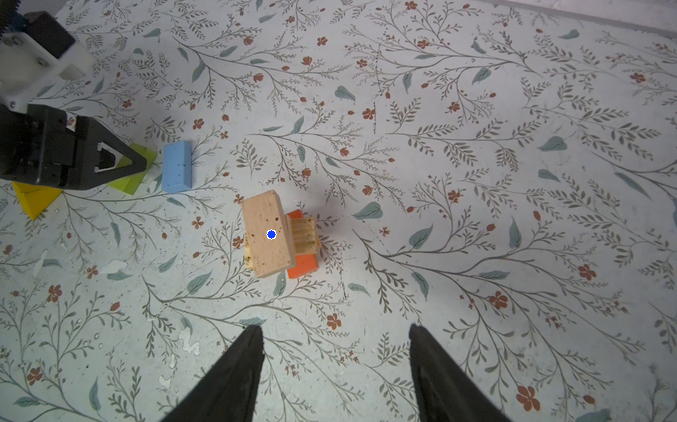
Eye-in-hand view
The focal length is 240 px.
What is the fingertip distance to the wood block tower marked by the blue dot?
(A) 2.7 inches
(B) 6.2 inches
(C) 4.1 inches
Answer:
(C) 4.1 inches
